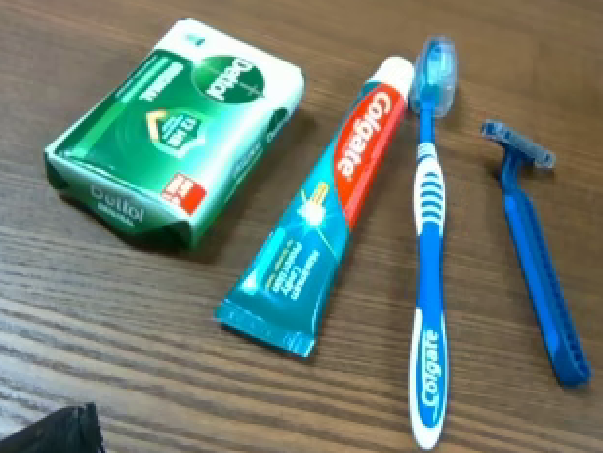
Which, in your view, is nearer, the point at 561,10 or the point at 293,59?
the point at 293,59

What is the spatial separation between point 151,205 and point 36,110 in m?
0.08

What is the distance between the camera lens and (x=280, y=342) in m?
0.22

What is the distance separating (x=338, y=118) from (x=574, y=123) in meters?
0.12

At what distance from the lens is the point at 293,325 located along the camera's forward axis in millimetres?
220

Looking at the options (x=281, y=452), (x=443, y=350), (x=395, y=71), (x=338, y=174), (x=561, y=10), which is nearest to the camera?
(x=281, y=452)

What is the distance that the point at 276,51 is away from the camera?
0.995 feet

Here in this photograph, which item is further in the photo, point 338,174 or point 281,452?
point 338,174

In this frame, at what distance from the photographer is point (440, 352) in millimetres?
223

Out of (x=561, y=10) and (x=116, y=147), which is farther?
(x=561, y=10)

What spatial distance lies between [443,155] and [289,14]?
10.8 centimetres

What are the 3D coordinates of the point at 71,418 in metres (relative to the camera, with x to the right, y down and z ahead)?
(-0.031, 0.027, 0.095)

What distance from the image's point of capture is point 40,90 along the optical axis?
0.27 m

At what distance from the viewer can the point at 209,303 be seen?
0.749 ft

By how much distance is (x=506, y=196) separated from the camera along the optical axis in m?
0.27

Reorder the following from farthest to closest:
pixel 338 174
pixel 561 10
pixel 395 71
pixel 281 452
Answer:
pixel 561 10, pixel 395 71, pixel 338 174, pixel 281 452

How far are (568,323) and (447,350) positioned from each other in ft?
0.16

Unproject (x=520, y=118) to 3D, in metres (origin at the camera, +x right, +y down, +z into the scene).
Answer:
(0.109, -0.054, 0.303)

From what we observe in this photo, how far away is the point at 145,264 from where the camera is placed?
9.20 inches

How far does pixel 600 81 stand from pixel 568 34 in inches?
1.48

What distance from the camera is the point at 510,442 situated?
0.21 metres

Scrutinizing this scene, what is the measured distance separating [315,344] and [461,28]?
0.20 meters

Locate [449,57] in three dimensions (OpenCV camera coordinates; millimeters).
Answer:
(69, -78, 286)
